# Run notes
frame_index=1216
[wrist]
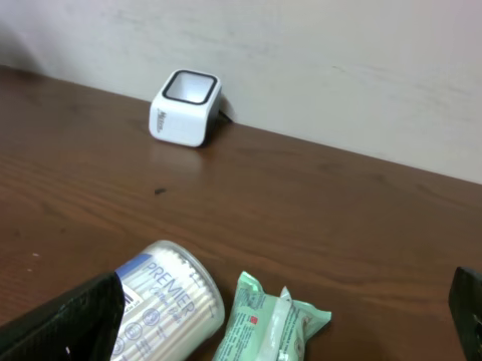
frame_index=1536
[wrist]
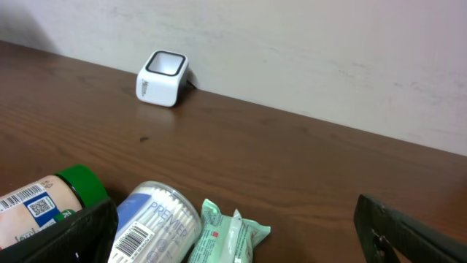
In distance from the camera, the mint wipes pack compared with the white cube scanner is closer.
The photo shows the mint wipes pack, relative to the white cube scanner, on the right.
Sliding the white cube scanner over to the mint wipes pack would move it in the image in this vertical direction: down.
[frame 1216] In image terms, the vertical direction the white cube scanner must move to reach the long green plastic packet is down.
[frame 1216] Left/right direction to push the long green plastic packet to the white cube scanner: left.
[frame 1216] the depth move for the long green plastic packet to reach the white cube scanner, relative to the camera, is farther
